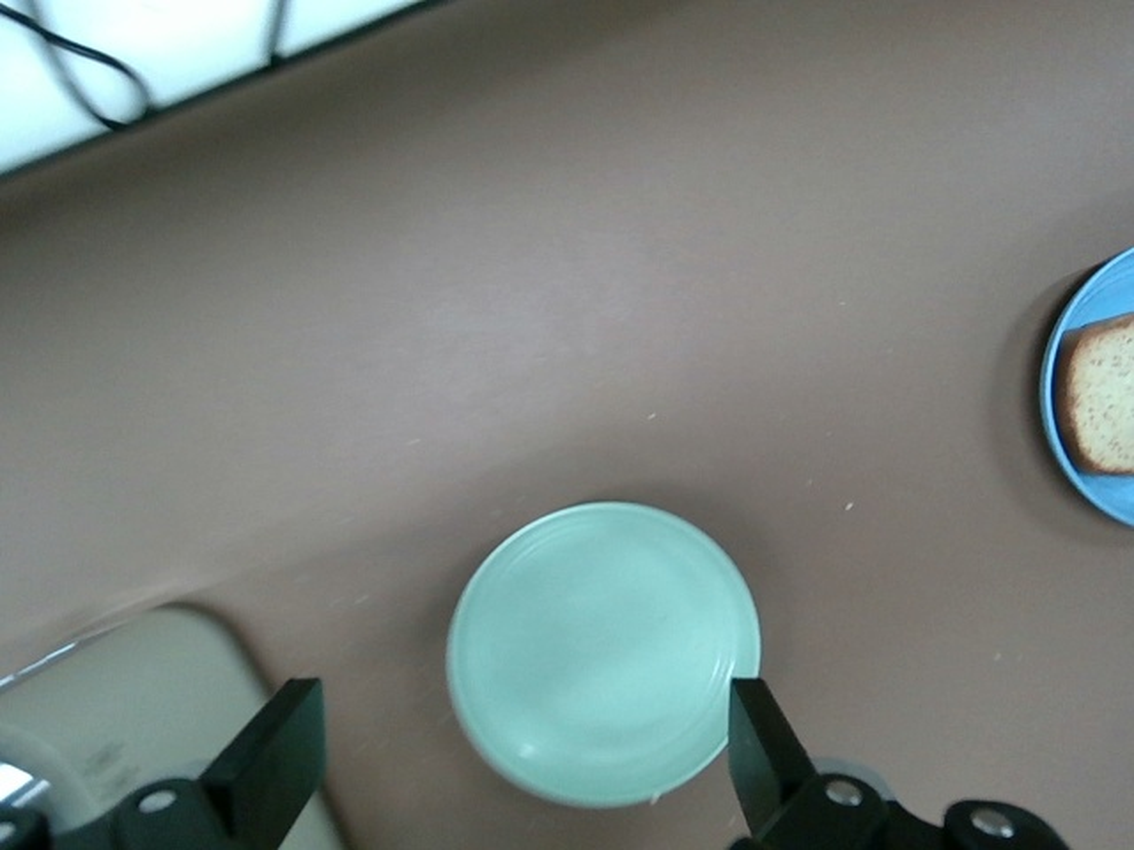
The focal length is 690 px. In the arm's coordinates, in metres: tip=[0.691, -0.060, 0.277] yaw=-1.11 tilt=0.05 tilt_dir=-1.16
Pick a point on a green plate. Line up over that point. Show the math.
Green plate: pixel (603, 647)
Where the gripper would land: (537, 488)
Gap right in the picture: about 0.041 m
Gap up in the picture: about -0.106 m
Picture right, in the arm's axes = (cos(yaw), sin(yaw)) = (cos(-1.11), sin(-1.11)) = (0.445, -0.896)
Picture up, in the arm's axes = (-sin(yaw), cos(yaw)) = (0.896, 0.445)
Move = gap right * picture right + gap up * picture up = 0.041 * (0.445, -0.896) + (-0.106) * (0.896, 0.445) = (-0.077, -0.084) m
Goal = tip + move = (0.691, -0.060) + (-0.077, -0.084) = (0.614, -0.144) m
Distance to move = sqrt((-0.077)^2 + (-0.084)^2) = 0.114 m
Lined up before moving (within 0.02 m)? 0.114 >= 0.02, so no
